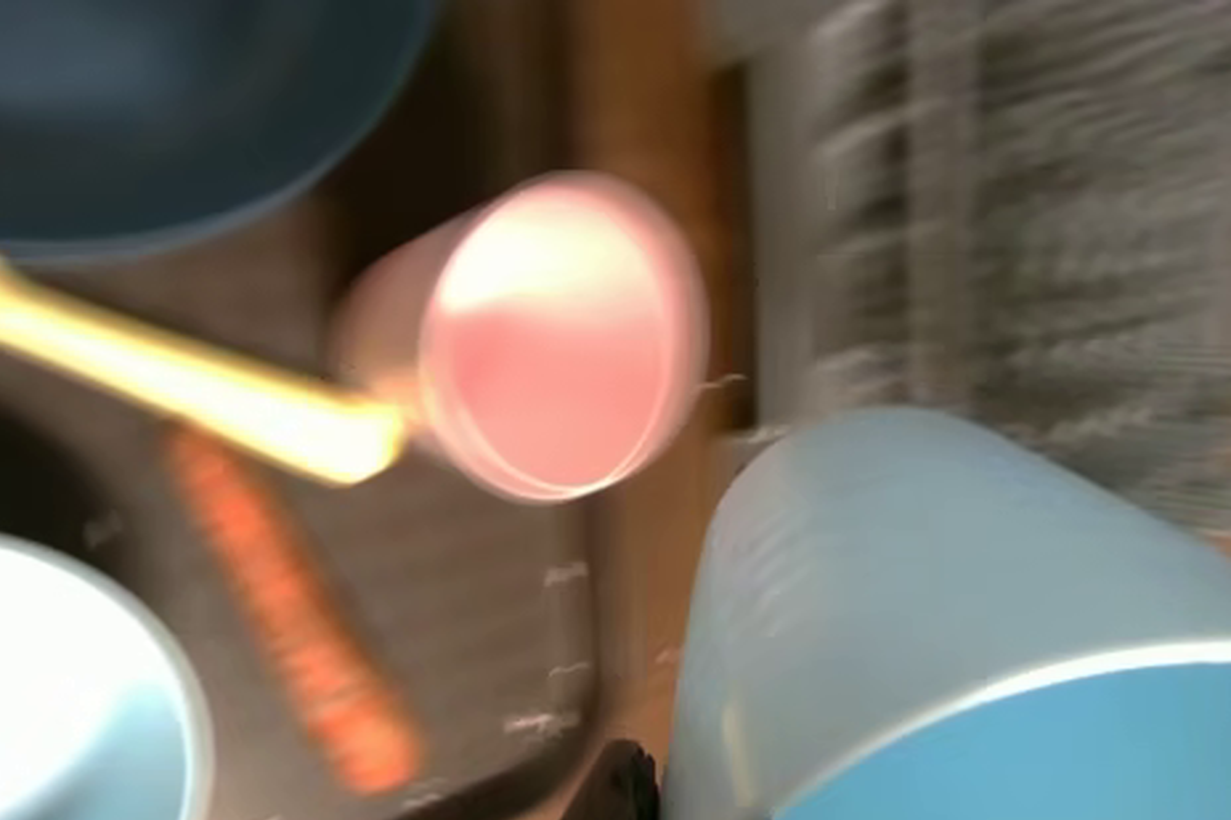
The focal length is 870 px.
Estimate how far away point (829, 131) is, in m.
0.309
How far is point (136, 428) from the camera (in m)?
0.226
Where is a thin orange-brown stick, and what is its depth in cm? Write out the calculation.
Position in the image: (348, 707)
Edge pixels: (178, 429), (397, 786)
Span in the image = sqrt((397 - 178)^2 + (786 - 429)^2) = 419 px
True span: about 12.3 cm
Depth = focal length * true span / span in the image = 870 * 12.3 / 419 = 25.5 cm
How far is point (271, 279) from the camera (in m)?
0.244
